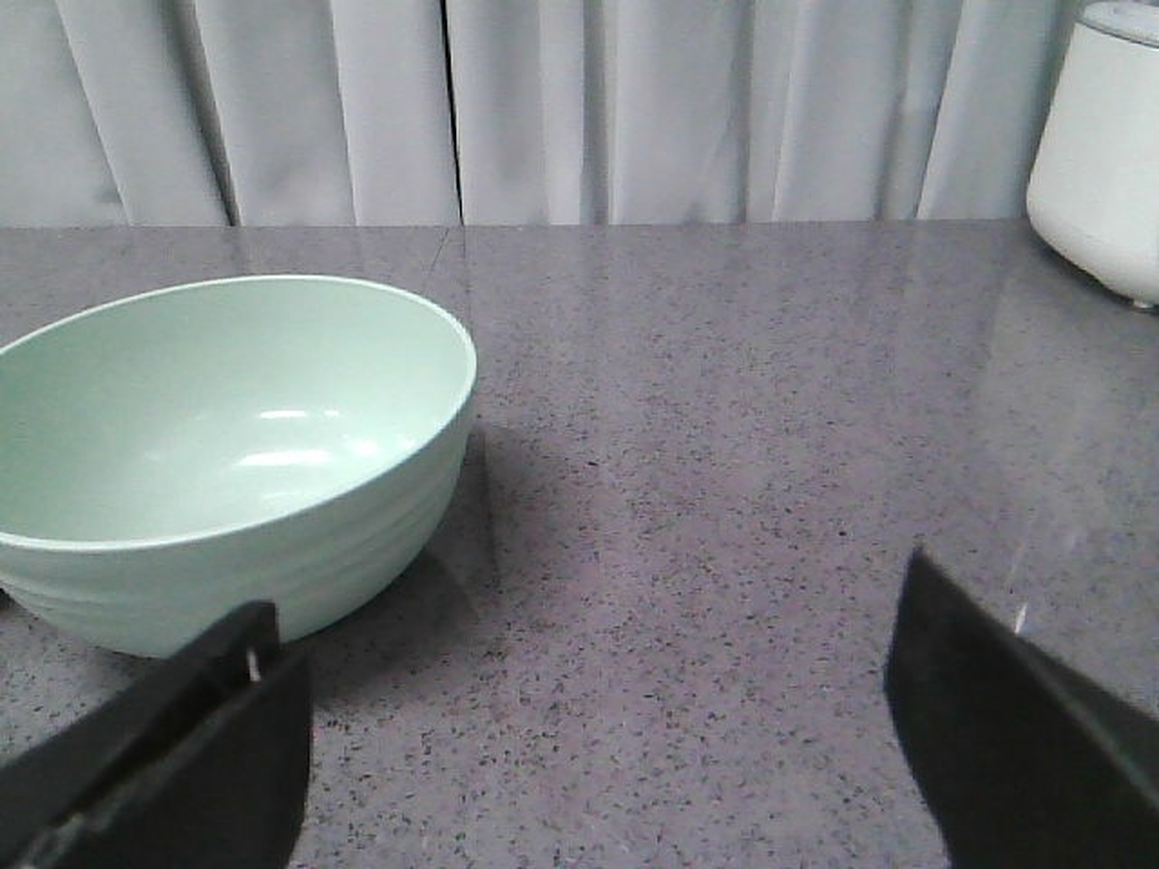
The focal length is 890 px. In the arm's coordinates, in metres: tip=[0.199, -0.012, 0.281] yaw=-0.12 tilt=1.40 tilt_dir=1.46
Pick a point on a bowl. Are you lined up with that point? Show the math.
Bowl: at (220, 444)
Spot straight below the gripper: below the picture
Gap right in the picture ≈ -0.181 m
Gap up in the picture ≈ 0.276 m
Picture right, in the arm's axes = (cos(yaw), sin(yaw)) = (cos(-0.12), sin(-0.12)) = (0.993, -0.120)
Picture up, in the arm's axes = (-sin(yaw), cos(yaw)) = (0.120, 0.993)
Move = gap right × picture right + gap up × picture up = -0.181 × (0.993, -0.120) + 0.276 × (0.120, 0.993) = (-0.147, 0.296) m
Goal = tip + move = (0.199, -0.012) + (-0.147, 0.296) = (0.052, 0.284) m
Length of the move = √((-0.147)² + 0.296²) = 0.330 m
Lined up (within 0.02 m)? 0.330 ≥ 0.02, so no
